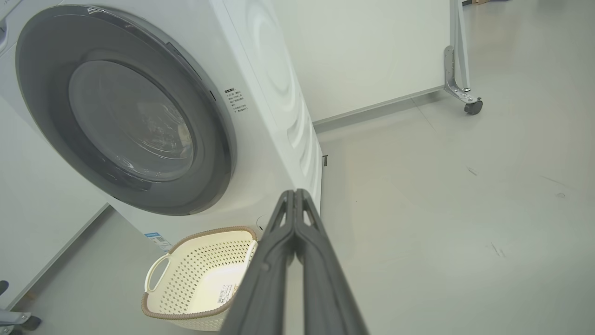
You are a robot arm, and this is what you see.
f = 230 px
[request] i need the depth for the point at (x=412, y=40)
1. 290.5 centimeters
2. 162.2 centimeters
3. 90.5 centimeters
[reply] 3
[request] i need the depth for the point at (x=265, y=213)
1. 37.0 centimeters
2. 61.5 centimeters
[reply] 2
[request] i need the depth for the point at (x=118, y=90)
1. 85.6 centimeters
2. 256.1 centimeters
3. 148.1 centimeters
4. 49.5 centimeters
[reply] 4
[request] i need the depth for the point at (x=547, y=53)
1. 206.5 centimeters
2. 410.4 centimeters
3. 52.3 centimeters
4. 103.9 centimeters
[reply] 4
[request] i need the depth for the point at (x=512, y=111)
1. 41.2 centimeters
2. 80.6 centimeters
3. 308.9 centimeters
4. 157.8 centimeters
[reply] 2
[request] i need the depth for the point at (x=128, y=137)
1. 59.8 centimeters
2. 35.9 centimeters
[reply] 1
